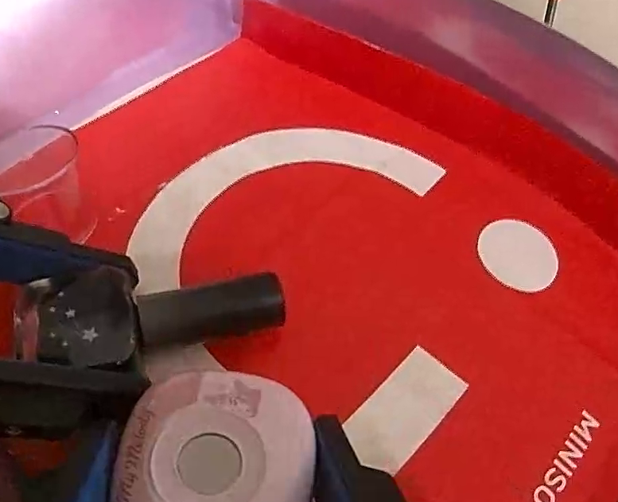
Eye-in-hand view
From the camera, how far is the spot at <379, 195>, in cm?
The z-distance from the camera to the spot at <379, 195> is 18.3 cm.
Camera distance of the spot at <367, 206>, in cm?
The spot at <367, 206> lies at roughly 18.0 cm from the camera.
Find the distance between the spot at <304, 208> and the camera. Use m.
From the lens, the spot at <304, 208> is about 0.178 m away.
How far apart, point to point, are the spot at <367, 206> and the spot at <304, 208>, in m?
The direct distance between the spot at <367, 206> and the spot at <304, 208> works out to 0.024 m.
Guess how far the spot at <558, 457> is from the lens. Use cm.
From the lens, the spot at <558, 457> is about 12.3 cm away.
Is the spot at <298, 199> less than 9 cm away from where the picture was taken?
No.
